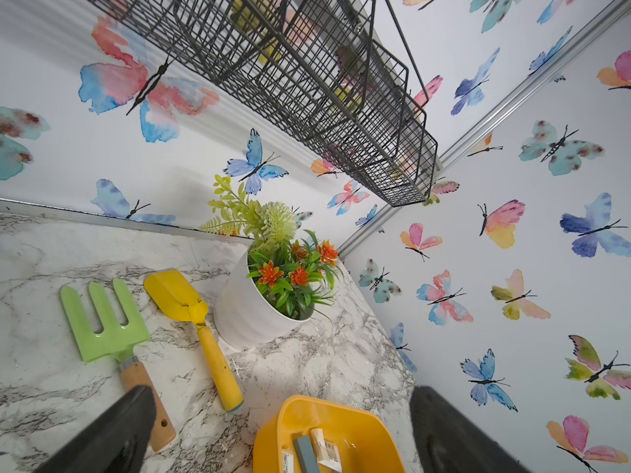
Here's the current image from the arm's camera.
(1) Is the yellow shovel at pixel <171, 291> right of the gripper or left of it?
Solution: left
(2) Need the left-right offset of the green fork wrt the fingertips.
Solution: 18.2 cm left
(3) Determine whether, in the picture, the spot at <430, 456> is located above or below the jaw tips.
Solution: below
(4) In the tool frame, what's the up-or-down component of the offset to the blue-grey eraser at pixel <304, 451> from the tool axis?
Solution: 31.5 cm down
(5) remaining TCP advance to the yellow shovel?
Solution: 23.5 cm
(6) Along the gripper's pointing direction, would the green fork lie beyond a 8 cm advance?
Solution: yes
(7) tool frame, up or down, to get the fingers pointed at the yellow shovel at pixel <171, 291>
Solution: down
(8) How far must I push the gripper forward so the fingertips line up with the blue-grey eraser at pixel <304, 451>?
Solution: 14.5 cm
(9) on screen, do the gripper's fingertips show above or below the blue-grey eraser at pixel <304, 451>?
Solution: above
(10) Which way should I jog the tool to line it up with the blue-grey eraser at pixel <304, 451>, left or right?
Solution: right
